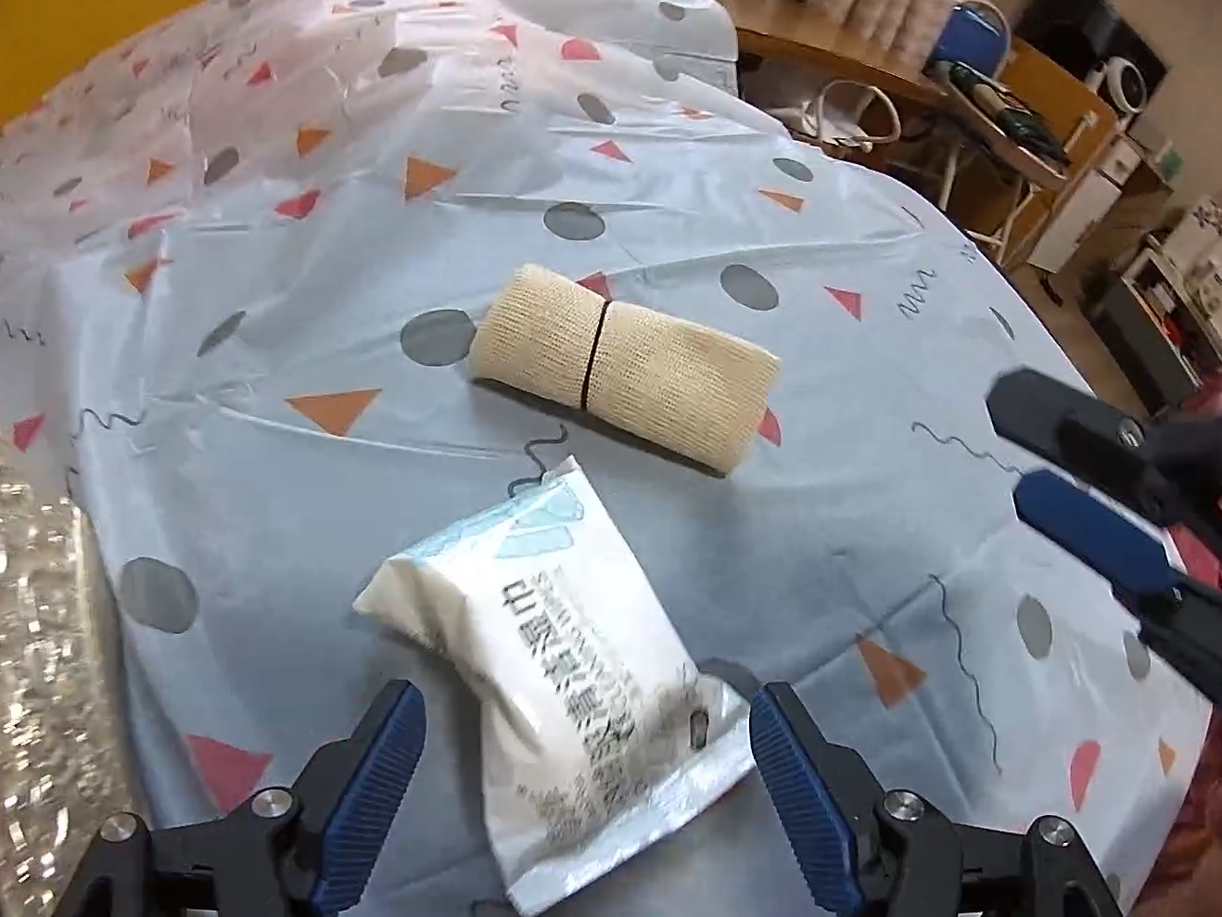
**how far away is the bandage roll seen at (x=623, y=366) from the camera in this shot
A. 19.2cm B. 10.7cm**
A. 19.2cm

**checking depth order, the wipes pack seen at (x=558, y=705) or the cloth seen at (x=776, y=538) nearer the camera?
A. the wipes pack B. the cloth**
A. the wipes pack

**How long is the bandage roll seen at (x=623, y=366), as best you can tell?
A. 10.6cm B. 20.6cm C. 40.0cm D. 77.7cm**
A. 10.6cm

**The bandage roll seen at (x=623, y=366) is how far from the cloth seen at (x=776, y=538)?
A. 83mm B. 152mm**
A. 83mm

